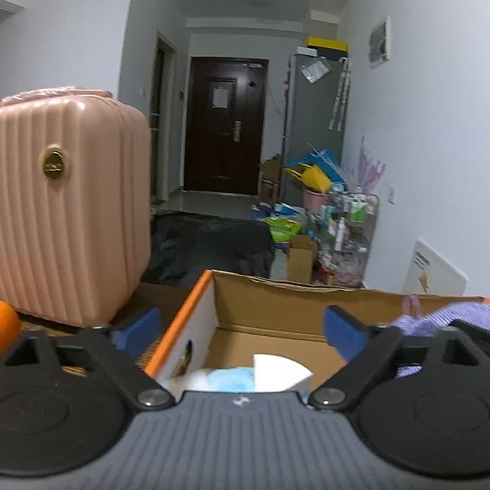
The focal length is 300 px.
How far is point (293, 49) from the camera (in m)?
3.793
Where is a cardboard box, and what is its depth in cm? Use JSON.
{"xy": [303, 249], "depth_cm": 192.9}
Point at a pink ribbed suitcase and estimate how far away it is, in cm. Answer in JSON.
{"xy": [39, 182], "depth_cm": 21.5}
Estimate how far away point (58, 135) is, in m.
0.202
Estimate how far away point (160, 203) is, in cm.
377.0
